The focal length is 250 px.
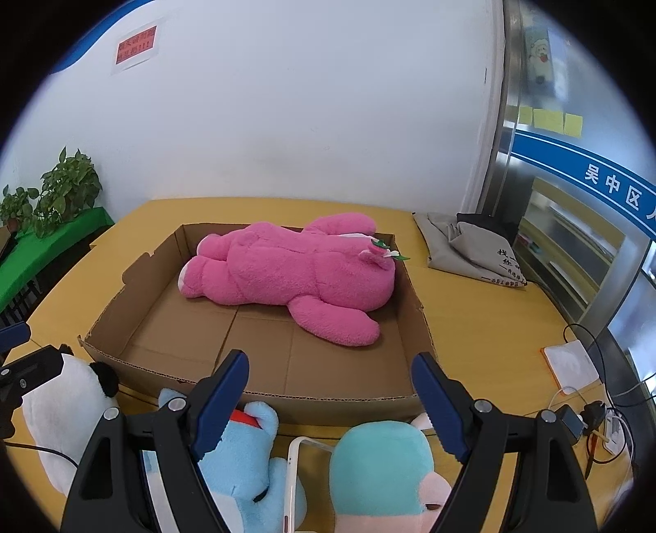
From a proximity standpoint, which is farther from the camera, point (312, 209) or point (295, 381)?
point (312, 209)

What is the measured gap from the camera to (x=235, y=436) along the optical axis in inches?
6.63

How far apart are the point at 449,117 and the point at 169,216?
101.8 centimetres

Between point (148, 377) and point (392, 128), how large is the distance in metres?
0.899

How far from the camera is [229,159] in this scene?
2.538 feet

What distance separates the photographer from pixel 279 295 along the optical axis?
1.191 ft

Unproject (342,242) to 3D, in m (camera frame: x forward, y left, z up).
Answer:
(0.375, -0.019, 0.063)

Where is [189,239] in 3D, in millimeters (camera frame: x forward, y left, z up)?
(472, 298, 95)

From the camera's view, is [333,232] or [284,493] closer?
[284,493]

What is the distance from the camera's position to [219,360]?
308 millimetres

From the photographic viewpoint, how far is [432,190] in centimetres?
84.1

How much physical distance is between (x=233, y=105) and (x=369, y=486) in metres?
0.980

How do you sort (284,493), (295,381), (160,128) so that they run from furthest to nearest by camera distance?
(160,128)
(295,381)
(284,493)

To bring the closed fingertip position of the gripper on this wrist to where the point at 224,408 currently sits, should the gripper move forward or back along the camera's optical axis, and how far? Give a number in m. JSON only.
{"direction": "back", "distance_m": 0.048}

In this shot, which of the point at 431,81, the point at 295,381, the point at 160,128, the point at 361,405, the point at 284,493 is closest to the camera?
the point at 284,493

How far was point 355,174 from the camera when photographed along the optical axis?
2.686 feet

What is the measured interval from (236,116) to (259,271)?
68.1 cm

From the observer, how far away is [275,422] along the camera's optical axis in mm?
204

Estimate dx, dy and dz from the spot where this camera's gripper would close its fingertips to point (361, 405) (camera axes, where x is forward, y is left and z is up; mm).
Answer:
(85, -28, -76)

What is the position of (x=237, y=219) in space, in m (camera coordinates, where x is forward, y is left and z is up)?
(0.689, 0.272, 0.188)

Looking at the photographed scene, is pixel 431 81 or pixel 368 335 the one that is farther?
pixel 431 81

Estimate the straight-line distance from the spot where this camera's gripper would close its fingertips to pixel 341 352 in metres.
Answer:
0.223

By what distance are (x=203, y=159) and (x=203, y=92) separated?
0.266 metres

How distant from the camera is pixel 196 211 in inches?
28.78

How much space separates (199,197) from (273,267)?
732mm

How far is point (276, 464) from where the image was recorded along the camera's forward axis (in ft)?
0.605

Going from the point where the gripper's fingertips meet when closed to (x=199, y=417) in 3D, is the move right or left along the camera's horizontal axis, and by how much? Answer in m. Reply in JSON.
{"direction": "left", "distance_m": 0.043}
